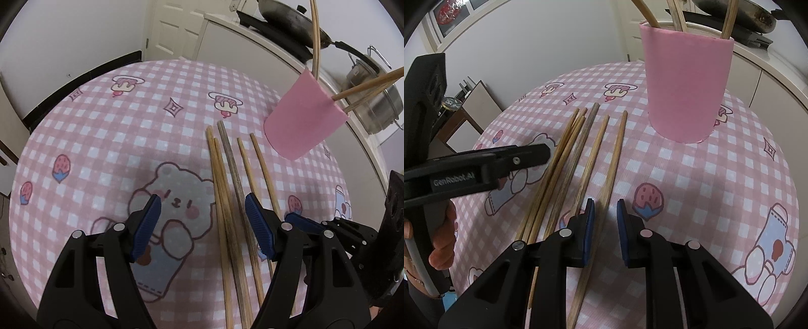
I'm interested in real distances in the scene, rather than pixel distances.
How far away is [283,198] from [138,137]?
7.18 inches

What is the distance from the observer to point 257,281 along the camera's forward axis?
0.365 ft

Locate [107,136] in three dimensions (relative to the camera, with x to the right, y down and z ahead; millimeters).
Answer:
(-105, -21, 146)

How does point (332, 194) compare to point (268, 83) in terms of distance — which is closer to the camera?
point (332, 194)

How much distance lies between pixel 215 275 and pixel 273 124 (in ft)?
0.632

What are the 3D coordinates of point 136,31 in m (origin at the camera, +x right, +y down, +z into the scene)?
(-0.635, -1.196, 1.037)

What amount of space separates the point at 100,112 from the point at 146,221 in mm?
150

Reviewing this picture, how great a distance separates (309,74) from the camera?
4.98 inches

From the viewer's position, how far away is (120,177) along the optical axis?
0.430ft

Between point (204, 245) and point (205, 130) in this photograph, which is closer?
point (204, 245)

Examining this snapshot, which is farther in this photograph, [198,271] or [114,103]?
[114,103]

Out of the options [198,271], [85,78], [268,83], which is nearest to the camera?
[198,271]

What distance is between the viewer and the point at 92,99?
162 millimetres

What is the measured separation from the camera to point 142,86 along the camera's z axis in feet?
0.638

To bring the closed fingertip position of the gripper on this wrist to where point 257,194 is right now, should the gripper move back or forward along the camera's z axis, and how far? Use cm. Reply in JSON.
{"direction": "forward", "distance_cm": 3.0}

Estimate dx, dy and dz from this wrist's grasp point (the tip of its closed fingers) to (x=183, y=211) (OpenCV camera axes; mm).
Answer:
(-17, 15, 3)

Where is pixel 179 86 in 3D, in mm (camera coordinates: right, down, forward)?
(-35, -102, 212)

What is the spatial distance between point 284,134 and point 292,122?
0.022m

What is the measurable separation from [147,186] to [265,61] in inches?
16.81

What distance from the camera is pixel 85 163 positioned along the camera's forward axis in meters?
0.125

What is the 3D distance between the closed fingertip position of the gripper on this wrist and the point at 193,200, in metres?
0.015

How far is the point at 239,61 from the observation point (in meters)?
0.401

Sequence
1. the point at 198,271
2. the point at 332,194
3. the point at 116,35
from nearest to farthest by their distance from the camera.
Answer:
the point at 198,271
the point at 332,194
the point at 116,35

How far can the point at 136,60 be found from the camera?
4.373ft

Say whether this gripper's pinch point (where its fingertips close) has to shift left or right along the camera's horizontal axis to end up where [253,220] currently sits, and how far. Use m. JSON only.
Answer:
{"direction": "right", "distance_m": 0.034}

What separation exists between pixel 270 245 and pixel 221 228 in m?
0.072

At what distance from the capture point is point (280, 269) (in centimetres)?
4.5
